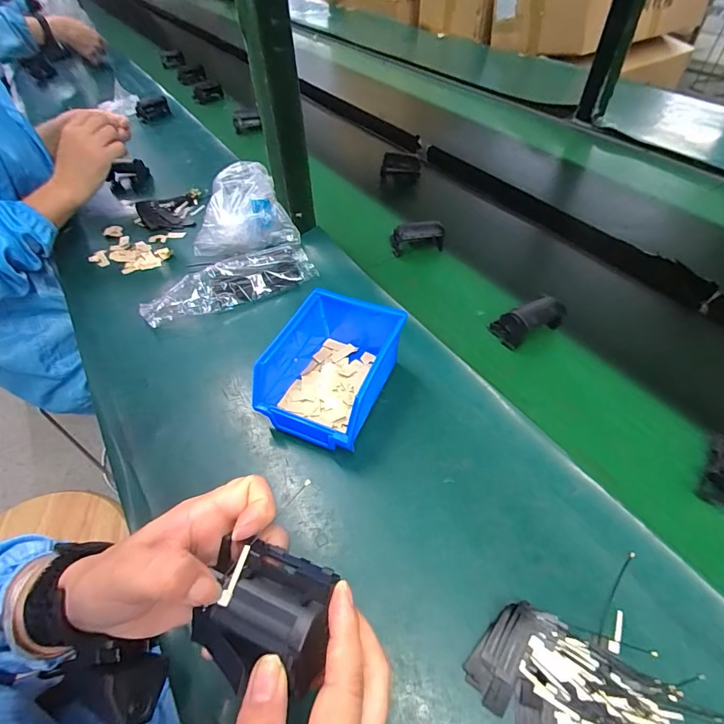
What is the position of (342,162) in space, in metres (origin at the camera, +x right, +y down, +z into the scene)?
(-0.042, -0.432, 0.912)

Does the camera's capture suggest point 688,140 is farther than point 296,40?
No

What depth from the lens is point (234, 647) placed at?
19.3 cm

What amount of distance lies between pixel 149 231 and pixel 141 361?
291mm

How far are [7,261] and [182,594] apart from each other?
0.580 meters

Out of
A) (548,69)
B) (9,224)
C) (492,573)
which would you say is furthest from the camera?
(548,69)

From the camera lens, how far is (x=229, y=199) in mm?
577

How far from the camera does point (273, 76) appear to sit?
0.480m

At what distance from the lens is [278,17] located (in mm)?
440

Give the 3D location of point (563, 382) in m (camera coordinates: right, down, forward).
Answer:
(0.221, 0.023, 0.460)

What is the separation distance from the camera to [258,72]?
1.579 feet

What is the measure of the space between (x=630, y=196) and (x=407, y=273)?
435 millimetres

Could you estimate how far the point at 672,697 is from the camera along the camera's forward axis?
272 mm

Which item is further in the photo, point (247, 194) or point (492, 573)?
point (247, 194)

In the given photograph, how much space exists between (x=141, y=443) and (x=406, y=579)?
0.288m

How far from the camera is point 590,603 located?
312 mm

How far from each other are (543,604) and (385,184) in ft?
2.314

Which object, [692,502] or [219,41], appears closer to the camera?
[692,502]

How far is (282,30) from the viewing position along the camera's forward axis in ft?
1.470

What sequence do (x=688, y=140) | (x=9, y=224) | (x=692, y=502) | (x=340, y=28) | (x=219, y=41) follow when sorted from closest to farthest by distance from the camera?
1. (x=692, y=502)
2. (x=9, y=224)
3. (x=688, y=140)
4. (x=219, y=41)
5. (x=340, y=28)

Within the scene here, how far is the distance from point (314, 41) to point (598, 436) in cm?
160.5

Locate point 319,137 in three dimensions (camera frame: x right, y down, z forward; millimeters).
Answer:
(-99, -519, 976)

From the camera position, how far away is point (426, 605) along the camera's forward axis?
319 millimetres
